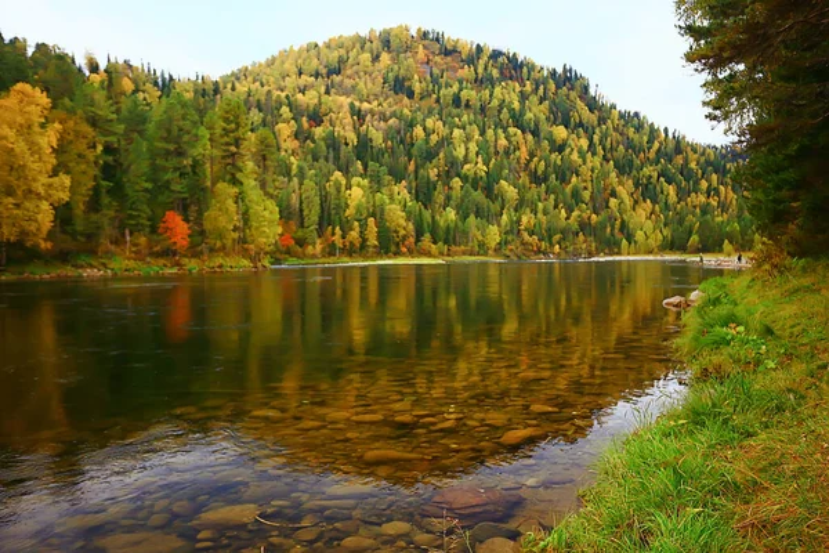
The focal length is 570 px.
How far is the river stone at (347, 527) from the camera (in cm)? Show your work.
Edge pixels: (335, 528), (359, 525)
Real span ≈ 29.6 cm
Span in pixels = √((359 − 335)² + (528 − 525)²) = 24 px
Distance from the camera = focal length × real span / span in pixels = 570 × 29.6 / 24 = 703.0 cm
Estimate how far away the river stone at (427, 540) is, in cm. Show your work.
Edge pixels: (412, 539), (442, 542)
Real span ≈ 34.1 cm
Span in pixels = √((442 − 412)² + (542 − 539)²) = 30 px
Distance from the camera = focal length × real span / span in pixels = 570 × 34.1 / 30 = 647.9 cm
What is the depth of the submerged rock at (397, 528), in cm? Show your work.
Edge pixels: (379, 528), (412, 528)
Real span ≈ 38.0 cm
Span in pixels = 412 − 379 = 33 px
Distance from the camera = focal length × real span / span in pixels = 570 × 38.0 / 33 = 656.4 cm
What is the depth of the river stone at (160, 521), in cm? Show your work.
Edge pixels: (147, 521), (169, 519)
Real span ≈ 26.9 cm
Span in pixels = √((169 − 147)² + (521 − 519)²) = 22 px
Distance from the camera = focal length × real span / span in pixels = 570 × 26.9 / 22 = 697.0 cm
